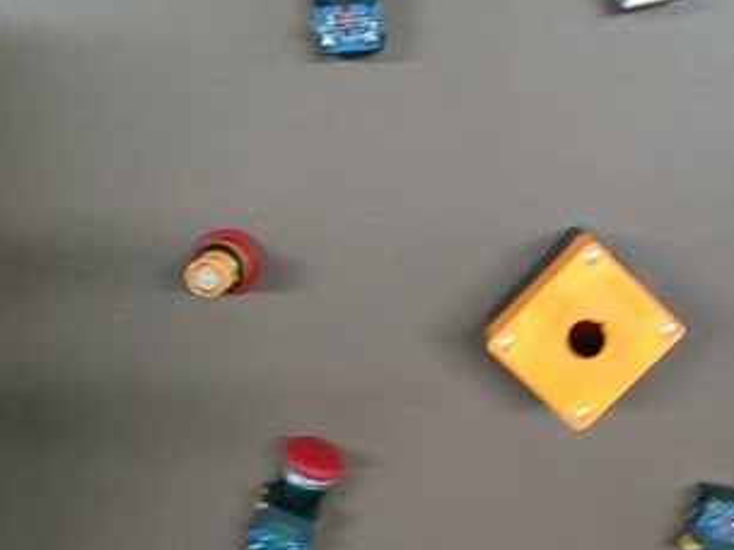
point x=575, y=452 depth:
0.560 m.
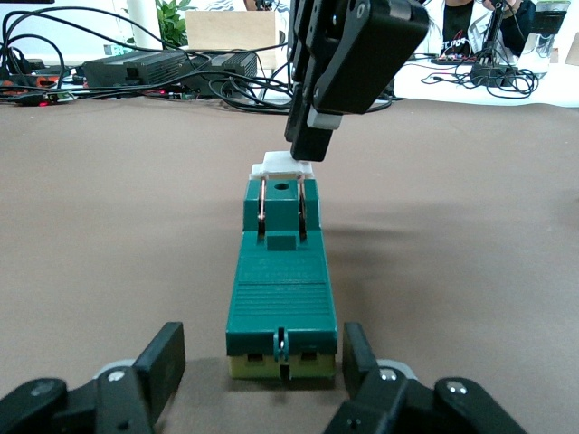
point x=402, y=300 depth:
0.187 m.
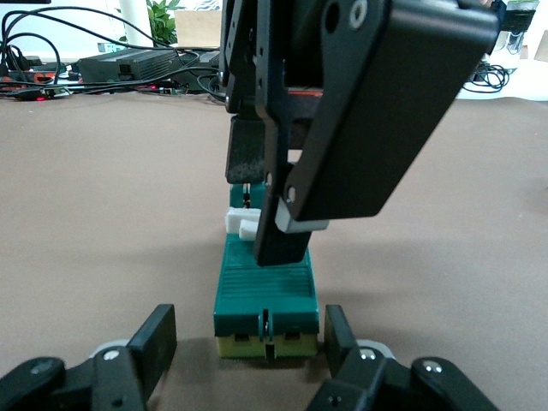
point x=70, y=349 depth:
0.150 m.
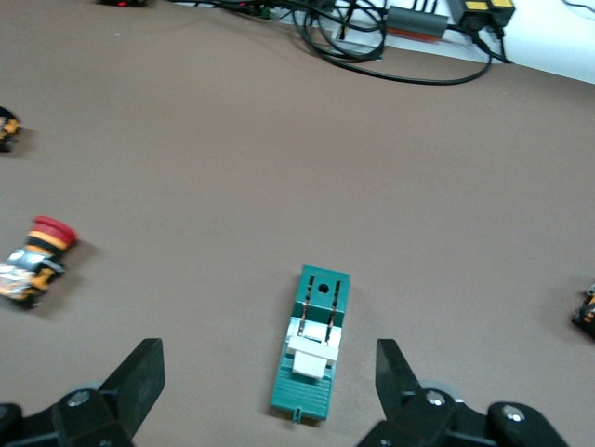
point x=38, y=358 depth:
0.294 m.
